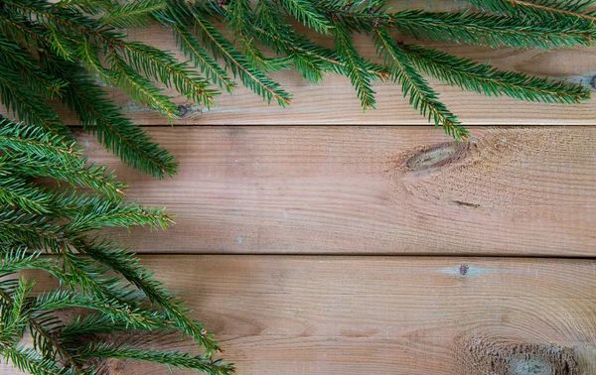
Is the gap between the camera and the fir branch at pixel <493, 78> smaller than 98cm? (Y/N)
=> Y.
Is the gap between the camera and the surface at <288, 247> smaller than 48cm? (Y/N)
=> N.
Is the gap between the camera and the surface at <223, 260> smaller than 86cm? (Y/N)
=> Y.
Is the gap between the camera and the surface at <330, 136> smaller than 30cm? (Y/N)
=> N.
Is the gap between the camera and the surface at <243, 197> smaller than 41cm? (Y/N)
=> N.
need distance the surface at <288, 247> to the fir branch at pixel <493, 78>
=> 210mm.
